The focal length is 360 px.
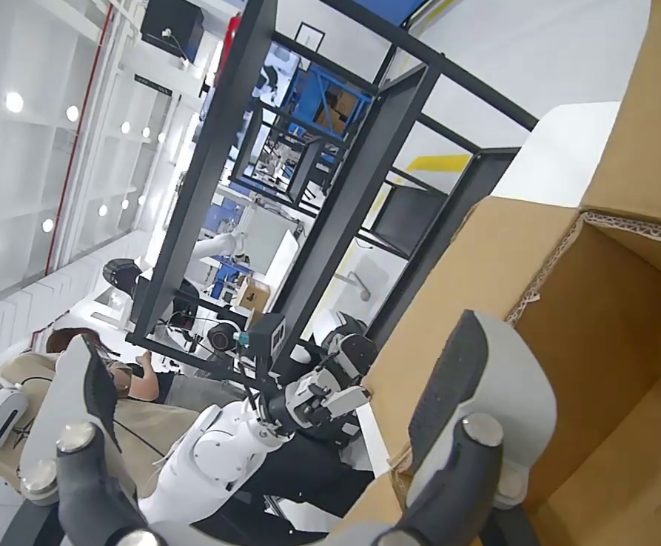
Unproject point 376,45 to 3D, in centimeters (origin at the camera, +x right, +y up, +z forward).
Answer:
(43.0, 212.0, 354.2)

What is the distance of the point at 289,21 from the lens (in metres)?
3.29

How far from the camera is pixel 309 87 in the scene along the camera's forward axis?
299.8 centimetres

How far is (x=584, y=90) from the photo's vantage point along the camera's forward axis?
1321mm

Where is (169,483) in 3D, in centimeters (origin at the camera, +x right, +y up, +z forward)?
(-23.4, -31.1, 48.0)

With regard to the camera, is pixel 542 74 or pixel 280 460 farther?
pixel 542 74

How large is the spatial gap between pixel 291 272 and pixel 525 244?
778mm

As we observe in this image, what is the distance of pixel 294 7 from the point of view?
326.7 cm

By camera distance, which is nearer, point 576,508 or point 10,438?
point 576,508

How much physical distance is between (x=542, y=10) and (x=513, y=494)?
228.6 cm

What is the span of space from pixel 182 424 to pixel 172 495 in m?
0.45

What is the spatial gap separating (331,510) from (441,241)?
2.873ft

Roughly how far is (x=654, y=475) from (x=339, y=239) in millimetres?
572

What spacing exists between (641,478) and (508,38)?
2209mm

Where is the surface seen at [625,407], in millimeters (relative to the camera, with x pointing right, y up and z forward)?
(240, -111, 300)

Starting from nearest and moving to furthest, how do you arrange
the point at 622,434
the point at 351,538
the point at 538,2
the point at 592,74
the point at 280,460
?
1. the point at 351,538
2. the point at 622,434
3. the point at 280,460
4. the point at 592,74
5. the point at 538,2

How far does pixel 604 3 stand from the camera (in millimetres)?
1391

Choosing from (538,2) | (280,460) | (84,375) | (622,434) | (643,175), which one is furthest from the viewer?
(538,2)

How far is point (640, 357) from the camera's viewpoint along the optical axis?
0.916 feet

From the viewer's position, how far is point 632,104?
0.714 feet

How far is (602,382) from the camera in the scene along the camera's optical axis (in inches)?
11.27

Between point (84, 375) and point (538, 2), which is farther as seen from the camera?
point (538, 2)

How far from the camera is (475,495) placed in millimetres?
67
